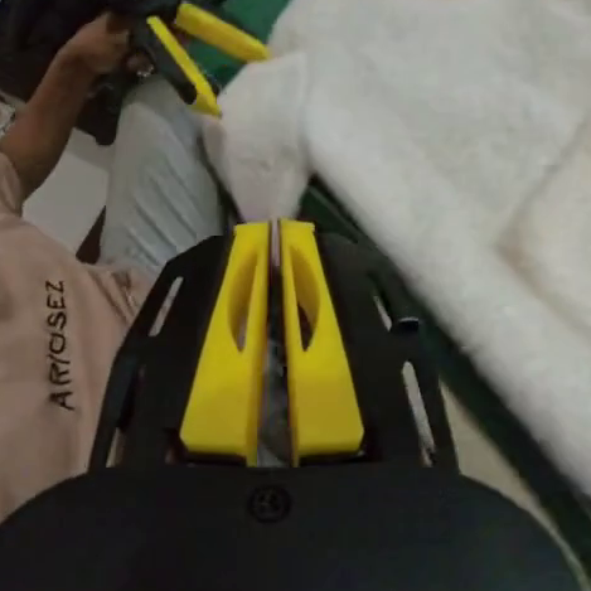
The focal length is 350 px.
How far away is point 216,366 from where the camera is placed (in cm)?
7.6

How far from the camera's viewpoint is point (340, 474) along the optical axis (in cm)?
5.4

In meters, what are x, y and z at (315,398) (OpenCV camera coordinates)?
(0.004, 0.021, 0.072)

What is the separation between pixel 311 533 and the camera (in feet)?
0.156

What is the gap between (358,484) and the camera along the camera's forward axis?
53 mm

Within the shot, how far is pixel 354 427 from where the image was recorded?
6.7cm

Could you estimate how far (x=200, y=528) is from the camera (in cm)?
4.7

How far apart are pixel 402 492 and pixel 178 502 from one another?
0.035m

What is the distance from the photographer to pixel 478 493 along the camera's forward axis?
2.02 inches

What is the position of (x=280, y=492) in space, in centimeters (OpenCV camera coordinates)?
(-0.2, 3.1, 5.3)

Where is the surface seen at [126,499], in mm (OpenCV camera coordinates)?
(-26, 34, 49)

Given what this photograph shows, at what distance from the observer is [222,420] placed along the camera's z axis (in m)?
0.068

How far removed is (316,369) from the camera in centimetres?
7.6
